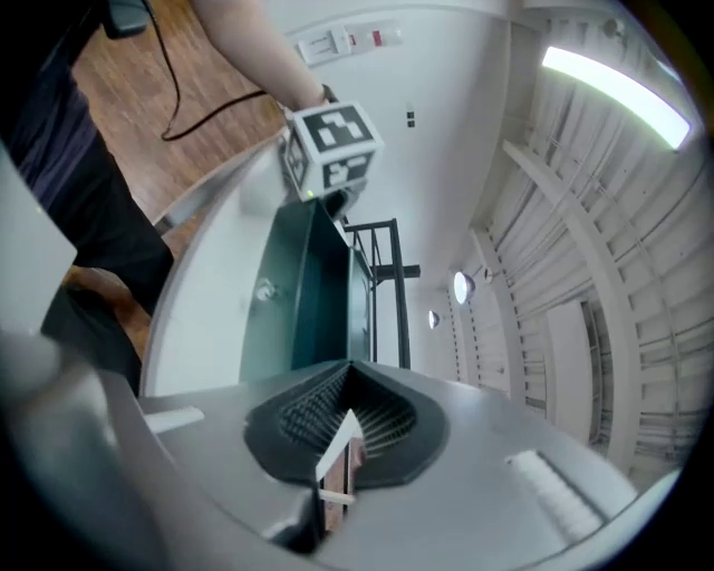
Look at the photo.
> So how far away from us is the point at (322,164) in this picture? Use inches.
The camera is 4.2 inches from the point at (322,164).
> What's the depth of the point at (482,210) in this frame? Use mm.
2588 millimetres or so.
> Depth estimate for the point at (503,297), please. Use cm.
I'd estimate 234.4 centimetres.
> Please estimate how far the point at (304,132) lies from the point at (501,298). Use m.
roughly 3.357 metres
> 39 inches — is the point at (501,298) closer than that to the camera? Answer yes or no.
No.
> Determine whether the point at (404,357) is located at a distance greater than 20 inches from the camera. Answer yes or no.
Yes.
